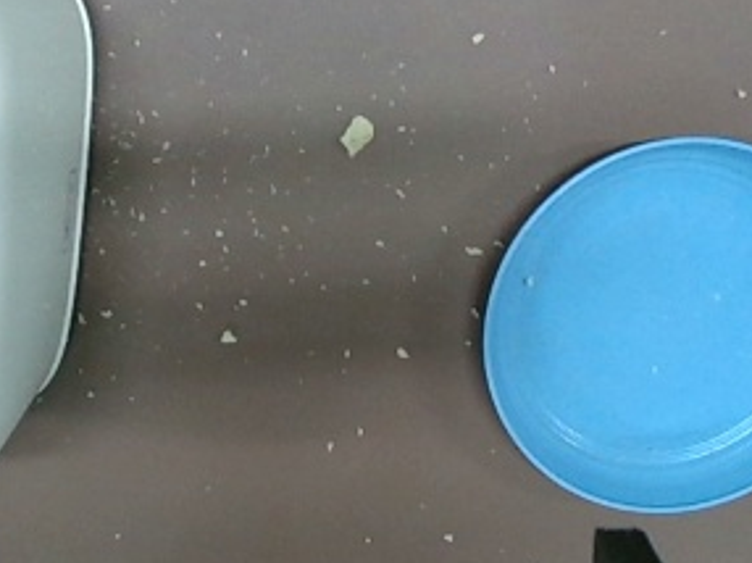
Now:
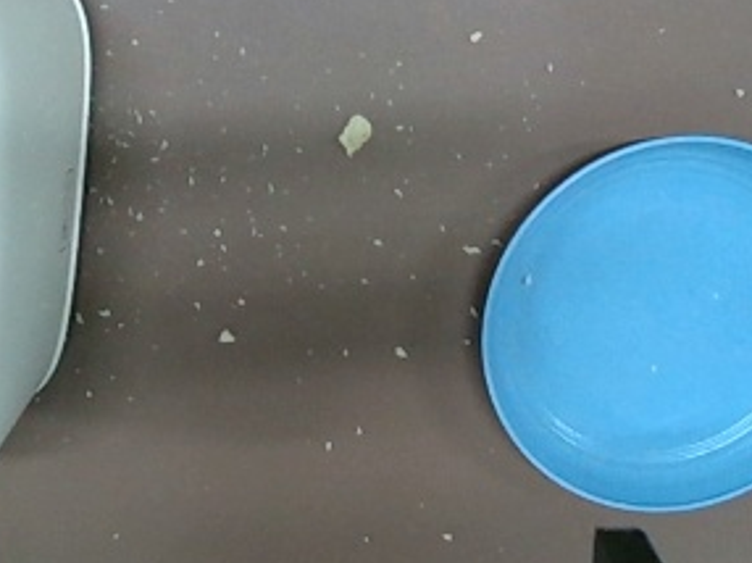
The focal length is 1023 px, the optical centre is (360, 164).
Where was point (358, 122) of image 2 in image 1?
[360, 123]
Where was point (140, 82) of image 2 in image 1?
[142, 83]
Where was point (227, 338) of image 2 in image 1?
[229, 338]
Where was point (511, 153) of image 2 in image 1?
[513, 155]
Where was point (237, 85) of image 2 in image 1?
[240, 86]
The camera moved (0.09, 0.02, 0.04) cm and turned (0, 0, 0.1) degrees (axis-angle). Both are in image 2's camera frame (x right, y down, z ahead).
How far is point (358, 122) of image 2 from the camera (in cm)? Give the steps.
Same point in image 1: (360, 123)
Lens distortion: small
With the camera's turn undone = (360, 123) rotated by (0, 0, -0.1) degrees = (360, 123)
Parallax in x = 360 - 358 = 2 px, too small to triangulate
Depth ≈ 50.5 cm
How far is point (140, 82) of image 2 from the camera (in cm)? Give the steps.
Same point in image 1: (142, 83)
Lens distortion: small
With the camera's turn undone = (142, 83) rotated by (0, 0, -0.1) degrees = (142, 83)
Parallax in x = 142 - 140 = 2 px, too small to triangulate
Depth ≈ 49.4 cm
